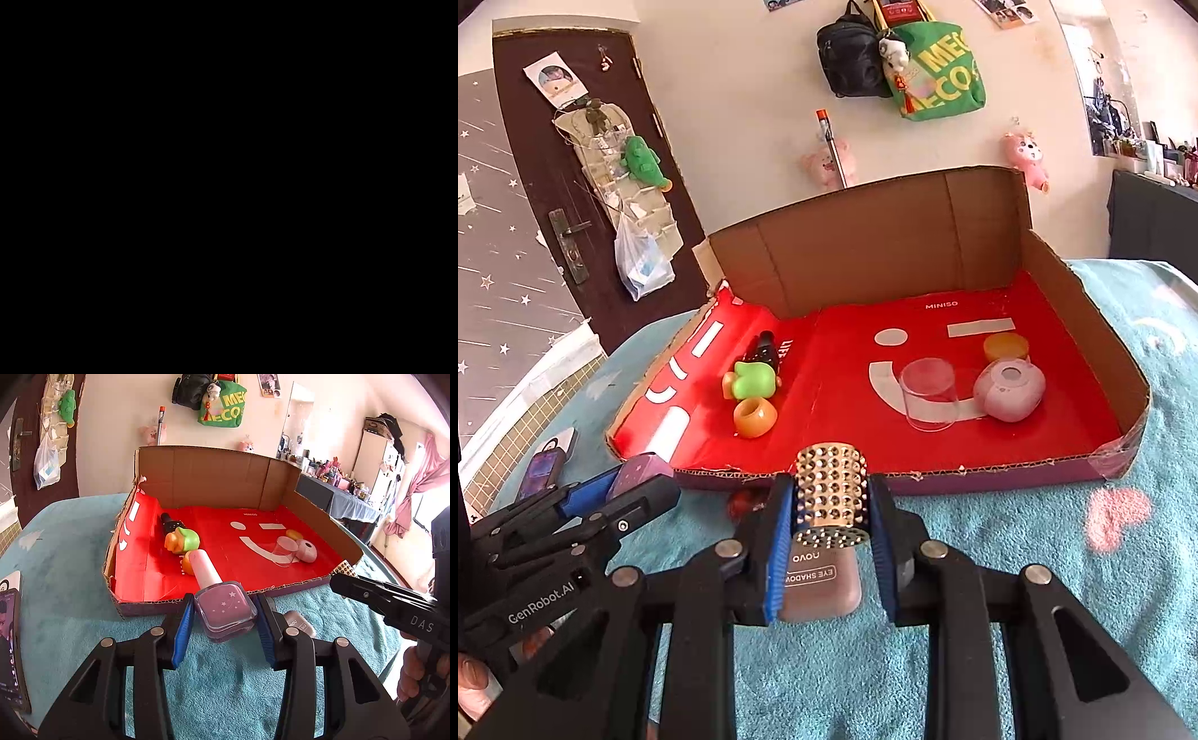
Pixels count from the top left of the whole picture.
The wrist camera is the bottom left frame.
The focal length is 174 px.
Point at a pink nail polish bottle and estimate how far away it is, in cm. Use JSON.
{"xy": [225, 608], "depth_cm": 10.1}
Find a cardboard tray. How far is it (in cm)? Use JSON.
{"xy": [304, 583], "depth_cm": 18.8}
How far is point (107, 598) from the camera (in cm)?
16.4
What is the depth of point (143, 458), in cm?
26.9
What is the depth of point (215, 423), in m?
0.977
